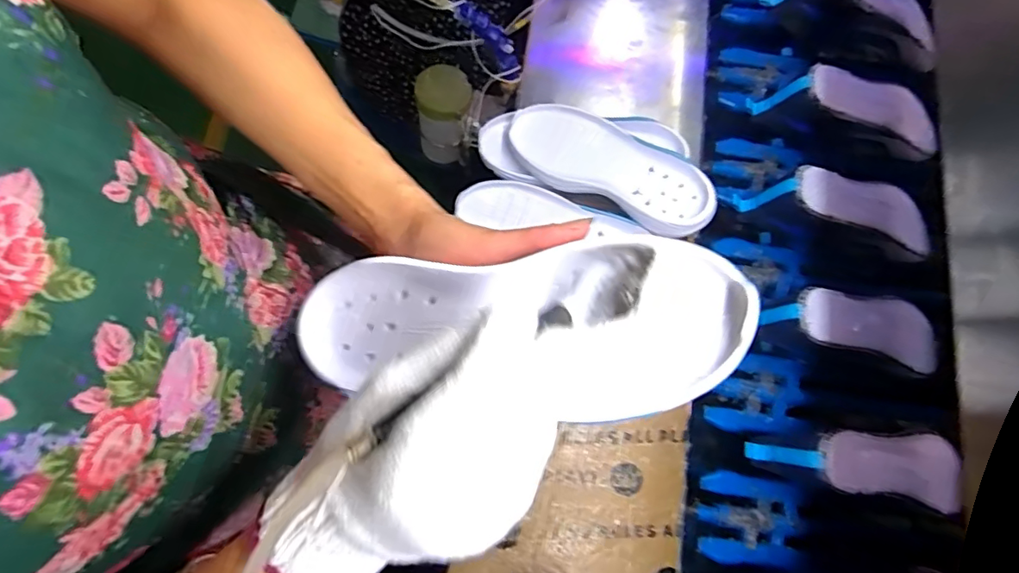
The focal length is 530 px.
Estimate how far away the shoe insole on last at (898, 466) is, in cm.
54.6
